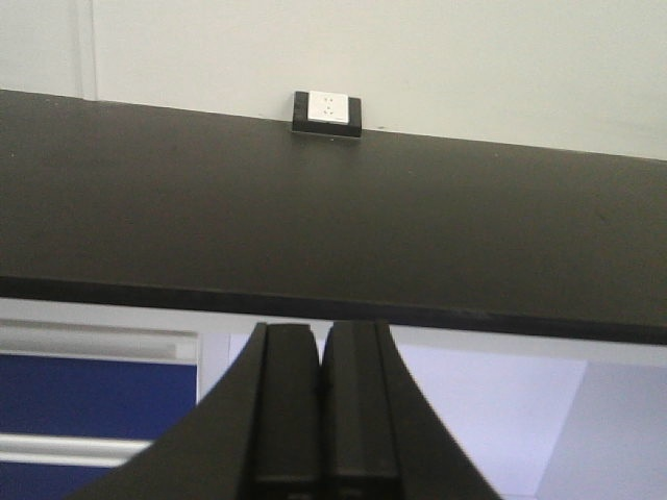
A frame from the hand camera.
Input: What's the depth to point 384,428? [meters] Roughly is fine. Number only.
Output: 0.08
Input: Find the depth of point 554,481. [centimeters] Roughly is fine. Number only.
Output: 109
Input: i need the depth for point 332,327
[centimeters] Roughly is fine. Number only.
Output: 11
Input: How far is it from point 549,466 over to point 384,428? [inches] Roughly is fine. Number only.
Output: 48
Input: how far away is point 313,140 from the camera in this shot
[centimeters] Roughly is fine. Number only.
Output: 102
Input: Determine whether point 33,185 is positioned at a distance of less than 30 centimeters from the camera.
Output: No.
